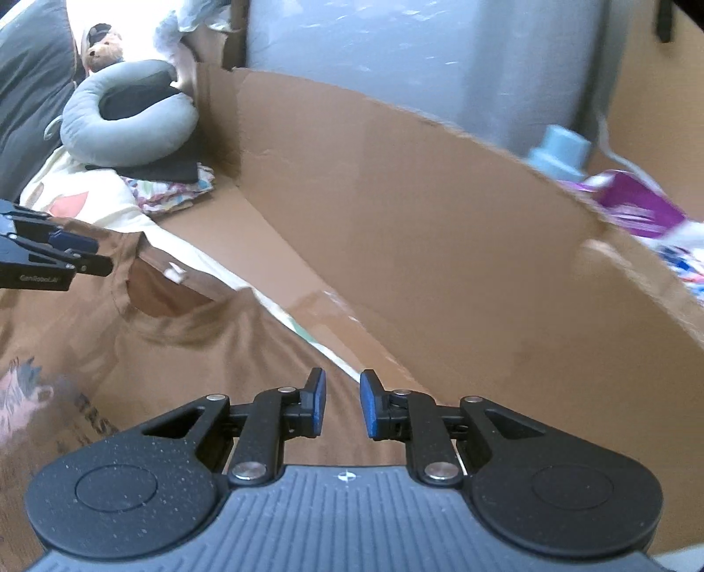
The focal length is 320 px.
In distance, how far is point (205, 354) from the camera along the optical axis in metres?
0.273

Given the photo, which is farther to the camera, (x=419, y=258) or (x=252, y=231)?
(x=252, y=231)

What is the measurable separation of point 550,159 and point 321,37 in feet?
0.921

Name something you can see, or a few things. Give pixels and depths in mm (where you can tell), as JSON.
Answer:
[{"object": "pale blue bottle", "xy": [559, 152], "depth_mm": 215}, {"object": "purple packet", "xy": [638, 207]}, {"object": "shirt", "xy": [198, 352], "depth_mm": 273}]

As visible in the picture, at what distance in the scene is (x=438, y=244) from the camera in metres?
0.233

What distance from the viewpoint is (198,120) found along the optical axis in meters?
0.508

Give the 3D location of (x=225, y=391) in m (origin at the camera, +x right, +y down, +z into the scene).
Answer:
(-0.103, 0.079, 0.253)

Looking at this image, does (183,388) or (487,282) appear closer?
(487,282)

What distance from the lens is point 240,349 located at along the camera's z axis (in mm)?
283

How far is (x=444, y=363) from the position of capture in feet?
0.877

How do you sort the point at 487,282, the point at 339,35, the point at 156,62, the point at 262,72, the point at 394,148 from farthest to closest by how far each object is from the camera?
1. the point at 156,62
2. the point at 262,72
3. the point at 339,35
4. the point at 394,148
5. the point at 487,282

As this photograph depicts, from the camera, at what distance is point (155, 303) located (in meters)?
0.300

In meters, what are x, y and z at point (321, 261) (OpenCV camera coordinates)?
(-0.032, -0.041, 0.383)

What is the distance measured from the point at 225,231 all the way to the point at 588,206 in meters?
0.440

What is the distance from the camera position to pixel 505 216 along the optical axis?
7.06 inches

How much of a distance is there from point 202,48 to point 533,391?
0.668m

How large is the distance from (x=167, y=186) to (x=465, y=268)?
17.93 inches

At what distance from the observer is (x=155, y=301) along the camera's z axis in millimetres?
301
